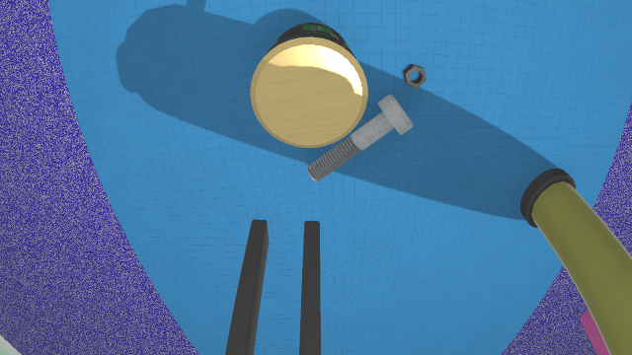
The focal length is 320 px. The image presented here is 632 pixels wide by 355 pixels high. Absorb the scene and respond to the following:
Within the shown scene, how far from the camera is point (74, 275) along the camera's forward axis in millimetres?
1447

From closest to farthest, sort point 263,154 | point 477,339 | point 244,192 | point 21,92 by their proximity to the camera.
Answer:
1. point 263,154
2. point 244,192
3. point 477,339
4. point 21,92

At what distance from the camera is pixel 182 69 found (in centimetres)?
28.5

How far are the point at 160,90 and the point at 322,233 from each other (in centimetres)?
25.4

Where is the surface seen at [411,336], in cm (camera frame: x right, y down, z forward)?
(18.5, 31.0, 55.3)

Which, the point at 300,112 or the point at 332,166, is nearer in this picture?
the point at 300,112

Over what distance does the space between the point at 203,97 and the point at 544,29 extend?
36.6cm

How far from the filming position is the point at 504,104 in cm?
30.3

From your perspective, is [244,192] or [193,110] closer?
[193,110]

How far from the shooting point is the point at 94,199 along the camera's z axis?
114.2cm

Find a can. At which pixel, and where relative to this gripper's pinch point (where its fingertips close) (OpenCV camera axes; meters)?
[309,87], offset (0.008, -0.075, 0.065)

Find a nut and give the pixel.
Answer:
(419,80)

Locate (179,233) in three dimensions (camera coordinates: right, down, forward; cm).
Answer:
(-18.4, 7.5, 40.1)

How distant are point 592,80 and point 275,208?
1.416 feet

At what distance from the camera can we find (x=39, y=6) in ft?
2.304

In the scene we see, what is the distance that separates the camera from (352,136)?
30.3 centimetres

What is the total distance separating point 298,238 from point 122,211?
0.244 metres

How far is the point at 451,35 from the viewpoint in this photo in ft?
0.877

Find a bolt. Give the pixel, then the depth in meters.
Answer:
(362, 138), 0.297 meters

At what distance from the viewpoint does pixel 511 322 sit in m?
0.558
